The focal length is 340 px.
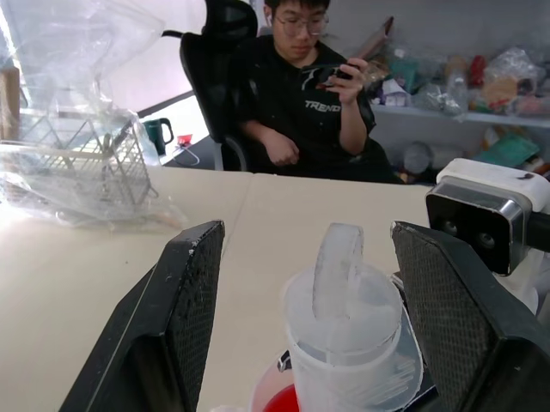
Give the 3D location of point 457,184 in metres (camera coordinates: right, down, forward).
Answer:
(0.090, -0.010, 0.166)

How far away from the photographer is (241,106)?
3.553ft

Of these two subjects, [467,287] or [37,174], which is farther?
[37,174]

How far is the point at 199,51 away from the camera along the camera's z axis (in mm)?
1010

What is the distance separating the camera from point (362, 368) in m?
0.098

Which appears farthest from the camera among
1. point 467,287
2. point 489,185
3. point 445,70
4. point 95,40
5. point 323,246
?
point 445,70

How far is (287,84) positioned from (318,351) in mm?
1006

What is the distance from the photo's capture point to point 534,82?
1331 millimetres

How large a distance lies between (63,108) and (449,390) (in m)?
0.424

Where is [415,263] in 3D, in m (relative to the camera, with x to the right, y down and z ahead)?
(0.037, 0.015, 0.089)

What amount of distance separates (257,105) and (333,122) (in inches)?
9.55

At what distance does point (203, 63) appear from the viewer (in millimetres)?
1019

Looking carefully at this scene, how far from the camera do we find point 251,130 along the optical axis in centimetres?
106.8

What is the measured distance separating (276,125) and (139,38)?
27.29 inches

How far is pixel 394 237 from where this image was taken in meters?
0.102

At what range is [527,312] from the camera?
0.061 meters

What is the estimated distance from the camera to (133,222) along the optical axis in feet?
1.523

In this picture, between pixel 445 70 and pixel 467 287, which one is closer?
pixel 467 287

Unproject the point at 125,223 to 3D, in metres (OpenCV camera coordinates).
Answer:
(-0.203, 0.024, 0.460)

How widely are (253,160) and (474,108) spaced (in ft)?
3.292

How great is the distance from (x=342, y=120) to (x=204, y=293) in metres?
1.003

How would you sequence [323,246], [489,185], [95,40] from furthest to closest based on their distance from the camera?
[95,40] → [489,185] → [323,246]

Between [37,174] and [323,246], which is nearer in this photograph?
[323,246]
